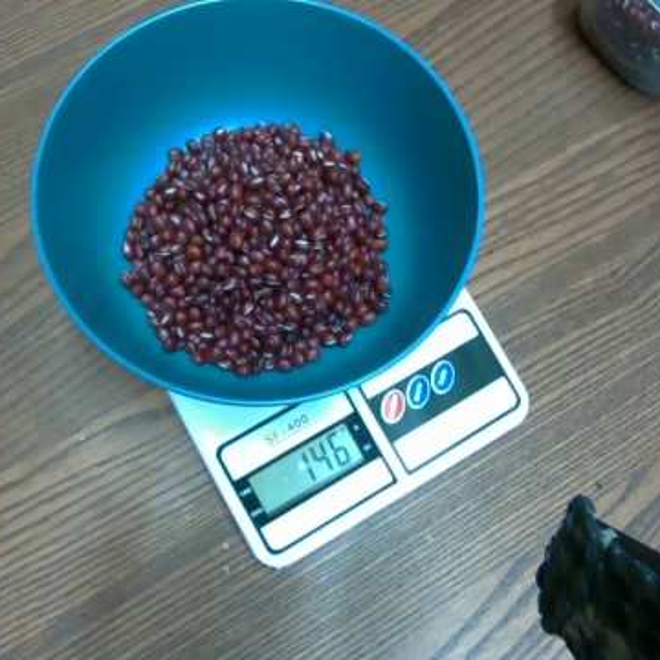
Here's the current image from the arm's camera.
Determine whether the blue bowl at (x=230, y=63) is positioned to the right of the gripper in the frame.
No.
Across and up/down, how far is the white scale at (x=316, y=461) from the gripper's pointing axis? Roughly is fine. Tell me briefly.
Move the gripper 2 cm right and 10 cm down.
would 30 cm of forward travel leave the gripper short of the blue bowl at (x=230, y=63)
No.
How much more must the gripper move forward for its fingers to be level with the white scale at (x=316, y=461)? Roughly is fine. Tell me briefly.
The white scale at (x=316, y=461) is 15 cm ahead.
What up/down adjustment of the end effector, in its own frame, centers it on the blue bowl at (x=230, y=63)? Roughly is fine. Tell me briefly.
The gripper should go 6 cm up.
